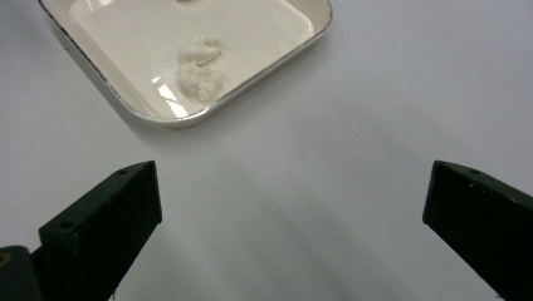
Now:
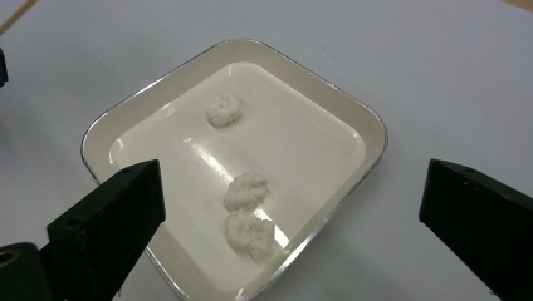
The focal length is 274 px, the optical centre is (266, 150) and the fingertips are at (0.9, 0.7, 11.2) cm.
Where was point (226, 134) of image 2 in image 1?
[188, 6]
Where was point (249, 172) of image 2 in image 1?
[204, 31]
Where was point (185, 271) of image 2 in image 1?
[133, 98]
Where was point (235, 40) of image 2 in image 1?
out of view
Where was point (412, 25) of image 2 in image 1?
out of view
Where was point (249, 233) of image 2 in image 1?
[198, 76]
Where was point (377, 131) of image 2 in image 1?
[324, 11]
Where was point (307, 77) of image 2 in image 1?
out of view
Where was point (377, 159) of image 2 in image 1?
[320, 31]
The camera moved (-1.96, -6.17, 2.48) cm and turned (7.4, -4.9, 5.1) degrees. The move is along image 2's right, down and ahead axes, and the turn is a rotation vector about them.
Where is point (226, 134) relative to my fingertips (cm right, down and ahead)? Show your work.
Match in image 1: (188, 6)
Lens distortion: small
Corrected for the turn = (188, 6) rotated by (-7.4, 4.9, -5.1) degrees = (206, 57)
Disparity in y = 57 - 134 = -77 px
Pixels from centre = 57 - 150 = -93 px
Depth = (focal length * move down - pixels from centre * move ahead) / disparity = (274 * (-6.17) - (-93) * 2.48) / (-77) = (-1690.58 - (-230.64)) / (-77) = -1459.94 / (-77) = 19.0 cm
Right of the camera = (x - centre x) * depth / focal length = (226 - 266) * 19.0 / 274 = -2.8 cm
Down from the camera = (y - centre y) * depth / focal length = (134 - 150) * 19.0 / 274 = -1.1 cm
Offset = (right, down, depth) - fingertips = (-2.8, -1.1, 19.0) - (0.9, 0.7, 11.2) = (-3.7, -1.8, 7.8) cm
Would the fingertips close on that exact spot? no
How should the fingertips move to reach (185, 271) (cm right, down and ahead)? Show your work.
Match in image 1: (133, 98)
Lens distortion: small
Corrected for the turn = (133, 98) rotated by (-7.4, 4.9, -5.1) degrees = (160, 146)
Disparity in y = 146 - 271 = -125 px
Pixels from centre = 146 - 150 = -4 px
Depth = (focal length * move down - pixels from centre * move ahead) / disparity = (274 * (-6.17) - (-4) * 2.48) / (-125) = (-1690.58 - (-9.92)) / (-125) = -1680.66 / (-125) = 13.4 cm
Right of the camera = (x - centre x) * depth / focal length = (185 - 266) * 13.4 / 274 = -4.0 cm
Down from the camera = (y - centre y) * depth / focal length = (271 - 150) * 13.4 / 274 = 5.9 cm
Offset = (right, down, depth) - fingertips = (-4.0, 5.9, 13.4) - (0.9, 0.7, 11.2) = (-4.9, 5.2, 2.2) cm
Would the fingertips close on that exact spot? no
